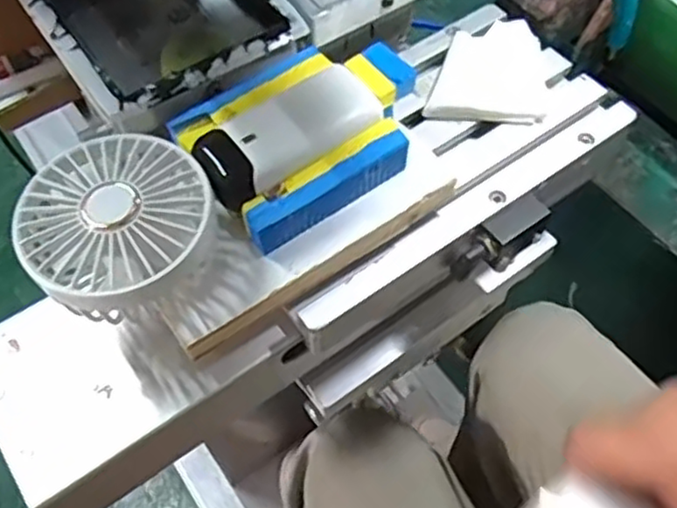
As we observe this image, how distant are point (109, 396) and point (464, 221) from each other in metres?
0.21

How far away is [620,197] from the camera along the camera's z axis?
0.67m

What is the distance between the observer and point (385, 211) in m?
0.37

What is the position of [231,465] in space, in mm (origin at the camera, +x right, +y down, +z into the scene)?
(-151, 297, 982)

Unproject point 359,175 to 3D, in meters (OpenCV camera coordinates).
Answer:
(0.010, -0.040, 0.355)

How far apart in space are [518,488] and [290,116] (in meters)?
0.36

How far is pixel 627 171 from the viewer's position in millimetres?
668

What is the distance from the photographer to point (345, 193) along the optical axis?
359 mm

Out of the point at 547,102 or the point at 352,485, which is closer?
the point at 547,102

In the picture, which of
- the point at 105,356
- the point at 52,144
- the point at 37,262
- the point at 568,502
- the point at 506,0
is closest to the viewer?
the point at 37,262

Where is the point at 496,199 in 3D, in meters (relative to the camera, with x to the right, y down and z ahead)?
(0.088, -0.031, 0.390)

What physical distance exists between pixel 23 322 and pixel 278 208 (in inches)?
6.28

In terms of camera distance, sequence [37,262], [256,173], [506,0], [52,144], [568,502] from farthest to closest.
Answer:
[52,144]
[506,0]
[568,502]
[256,173]
[37,262]

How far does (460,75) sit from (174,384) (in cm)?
24.9

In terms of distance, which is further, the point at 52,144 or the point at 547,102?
the point at 52,144

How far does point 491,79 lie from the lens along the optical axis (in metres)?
0.43

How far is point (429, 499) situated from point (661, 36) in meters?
0.46

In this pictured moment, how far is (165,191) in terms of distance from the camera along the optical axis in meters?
0.32

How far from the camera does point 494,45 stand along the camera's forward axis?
1.469ft

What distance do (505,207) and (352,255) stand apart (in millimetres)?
92

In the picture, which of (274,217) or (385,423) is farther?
(385,423)

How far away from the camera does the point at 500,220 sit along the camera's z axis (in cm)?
38.1

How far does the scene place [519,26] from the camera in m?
0.46
